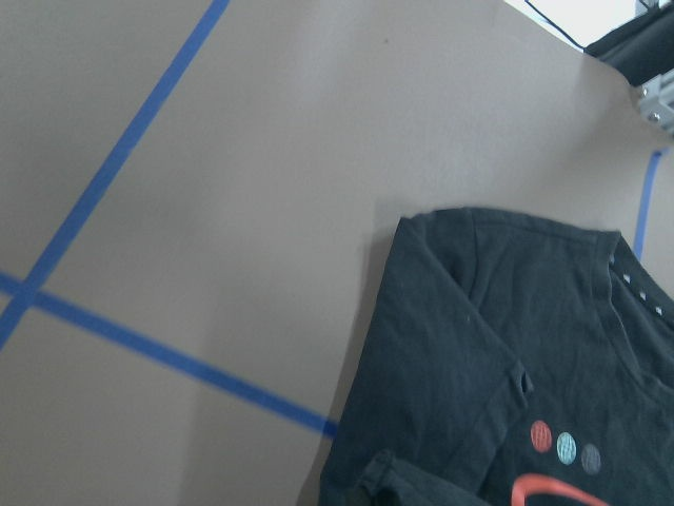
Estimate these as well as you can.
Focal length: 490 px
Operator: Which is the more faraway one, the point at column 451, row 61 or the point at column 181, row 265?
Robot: In terms of distance to the camera, between the point at column 451, row 61 and the point at column 181, row 265 the larger belongs to the point at column 451, row 61.
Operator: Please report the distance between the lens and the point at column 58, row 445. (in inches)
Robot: Relative to the camera, the point at column 58, row 445 sits at a depth of 10.0 inches.
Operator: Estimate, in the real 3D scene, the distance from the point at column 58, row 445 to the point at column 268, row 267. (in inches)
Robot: The direct distance between the point at column 58, row 445 and the point at column 268, row 267 works out to 5.9 inches.
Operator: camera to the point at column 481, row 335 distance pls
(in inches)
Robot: The point at column 481, row 335 appears at a camera distance of 13.8 inches.
